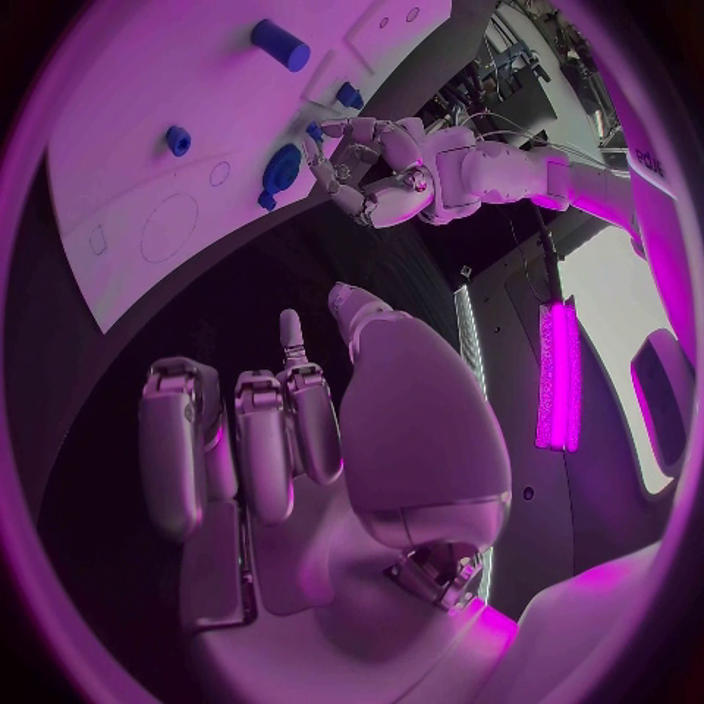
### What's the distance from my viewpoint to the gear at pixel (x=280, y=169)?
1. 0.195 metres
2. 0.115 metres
1

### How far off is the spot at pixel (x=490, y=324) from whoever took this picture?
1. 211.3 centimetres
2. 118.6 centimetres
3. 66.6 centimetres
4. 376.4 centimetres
1

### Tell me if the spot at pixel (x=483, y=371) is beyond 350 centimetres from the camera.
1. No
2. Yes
1

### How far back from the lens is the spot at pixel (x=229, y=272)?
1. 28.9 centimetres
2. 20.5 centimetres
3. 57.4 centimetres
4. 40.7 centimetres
1

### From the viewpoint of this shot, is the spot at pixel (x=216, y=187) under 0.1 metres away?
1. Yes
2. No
2

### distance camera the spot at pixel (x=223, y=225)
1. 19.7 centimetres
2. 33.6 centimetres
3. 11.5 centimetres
1

